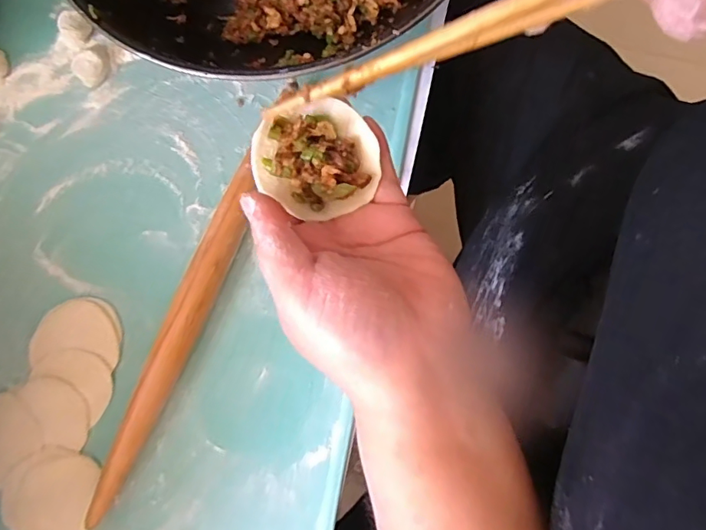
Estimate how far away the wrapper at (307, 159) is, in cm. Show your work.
Edge pixels: (250, 159), (380, 159)
Actual size ~ 6.1 cm
Size in the image = 380 - 250 = 130 px
Focal length ~ 510 px
Depth = focal length * actual size / size in the image = 510 * 6.1 / 130 = 23.9 cm
